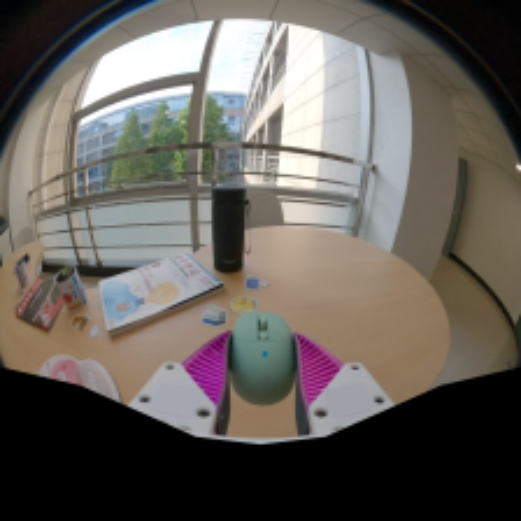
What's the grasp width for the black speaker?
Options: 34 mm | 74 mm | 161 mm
74 mm
